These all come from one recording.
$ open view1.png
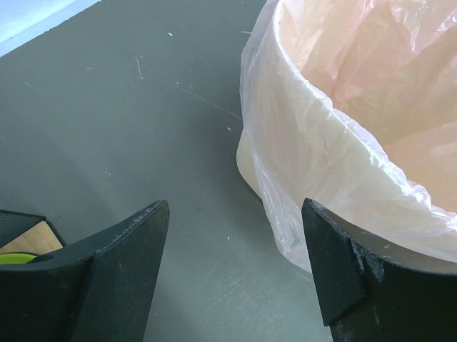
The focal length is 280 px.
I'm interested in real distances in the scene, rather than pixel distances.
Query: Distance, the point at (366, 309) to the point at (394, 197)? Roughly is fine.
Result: 8 cm
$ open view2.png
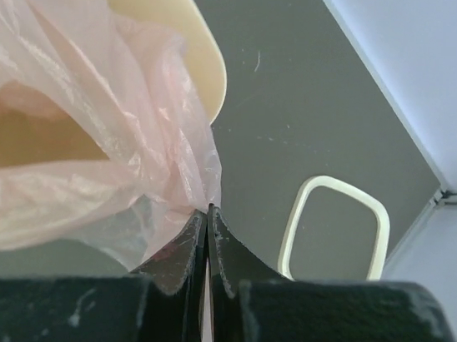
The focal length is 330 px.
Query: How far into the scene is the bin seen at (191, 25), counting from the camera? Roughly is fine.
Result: 22 cm
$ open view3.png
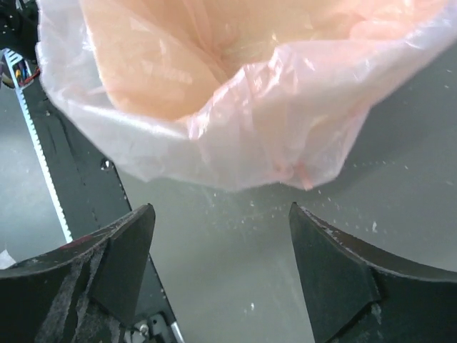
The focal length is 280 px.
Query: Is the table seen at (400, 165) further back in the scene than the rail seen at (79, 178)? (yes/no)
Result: no
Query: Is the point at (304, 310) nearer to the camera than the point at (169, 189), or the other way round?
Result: the point at (304, 310)
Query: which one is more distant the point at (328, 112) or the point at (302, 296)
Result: the point at (302, 296)
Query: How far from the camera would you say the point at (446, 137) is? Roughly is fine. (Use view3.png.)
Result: 36 cm
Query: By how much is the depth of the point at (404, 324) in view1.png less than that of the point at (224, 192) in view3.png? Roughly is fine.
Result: 35 cm
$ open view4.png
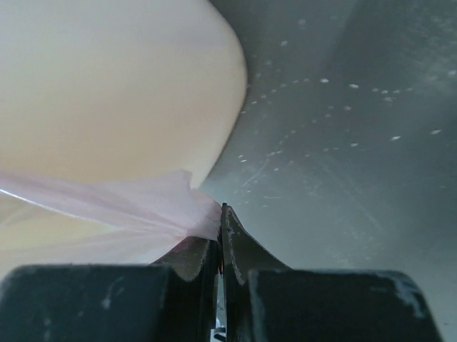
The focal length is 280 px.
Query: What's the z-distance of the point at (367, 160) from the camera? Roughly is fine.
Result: 14 cm
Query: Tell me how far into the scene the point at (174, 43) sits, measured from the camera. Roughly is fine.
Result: 16 cm
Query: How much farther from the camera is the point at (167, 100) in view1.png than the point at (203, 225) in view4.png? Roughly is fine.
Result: 31 cm
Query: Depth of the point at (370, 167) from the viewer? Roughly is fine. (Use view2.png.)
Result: 63 cm
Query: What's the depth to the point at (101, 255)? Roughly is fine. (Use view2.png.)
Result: 43 cm
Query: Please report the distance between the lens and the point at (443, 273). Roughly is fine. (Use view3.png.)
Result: 7 cm
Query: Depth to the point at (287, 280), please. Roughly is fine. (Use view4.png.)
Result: 3 cm
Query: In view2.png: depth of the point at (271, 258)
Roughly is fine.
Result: 53 cm
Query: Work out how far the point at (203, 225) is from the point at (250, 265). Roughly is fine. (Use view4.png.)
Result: 4 cm
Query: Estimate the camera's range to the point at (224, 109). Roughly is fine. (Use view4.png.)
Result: 19 cm
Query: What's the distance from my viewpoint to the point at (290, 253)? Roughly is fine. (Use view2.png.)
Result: 54 cm
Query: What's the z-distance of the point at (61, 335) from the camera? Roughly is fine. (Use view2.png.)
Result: 3 cm
